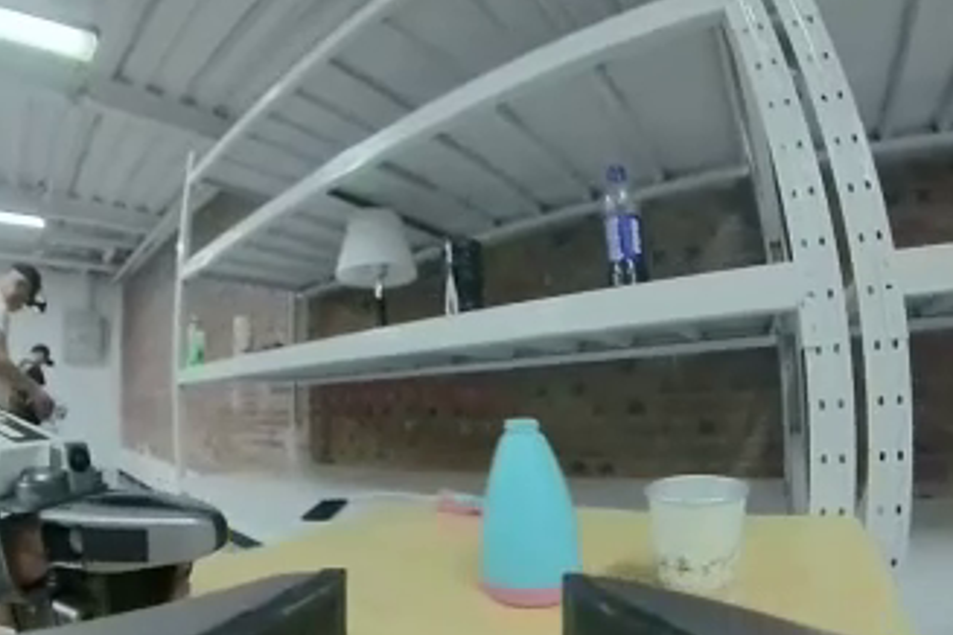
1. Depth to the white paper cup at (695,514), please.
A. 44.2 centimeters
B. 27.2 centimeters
B
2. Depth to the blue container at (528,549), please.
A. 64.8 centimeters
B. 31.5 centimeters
B
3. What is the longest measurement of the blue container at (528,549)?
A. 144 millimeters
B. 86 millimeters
A
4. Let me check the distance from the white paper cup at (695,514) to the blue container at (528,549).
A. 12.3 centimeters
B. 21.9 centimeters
A
